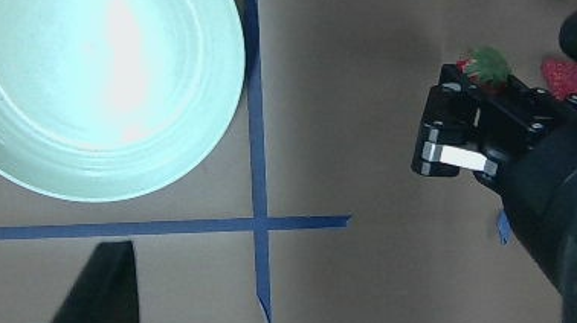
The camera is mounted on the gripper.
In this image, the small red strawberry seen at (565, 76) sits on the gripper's right.
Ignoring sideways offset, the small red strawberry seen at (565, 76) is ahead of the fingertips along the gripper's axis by 29.9 centimeters.
